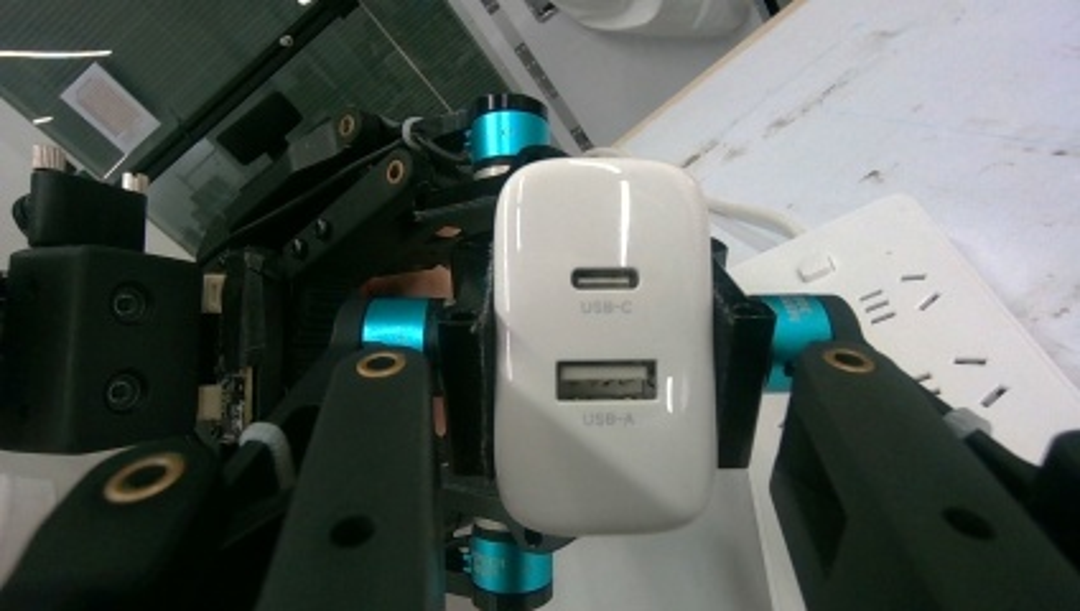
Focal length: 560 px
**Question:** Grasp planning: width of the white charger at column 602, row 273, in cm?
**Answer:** 3.3 centimetres

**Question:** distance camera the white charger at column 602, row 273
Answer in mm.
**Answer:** 85 millimetres

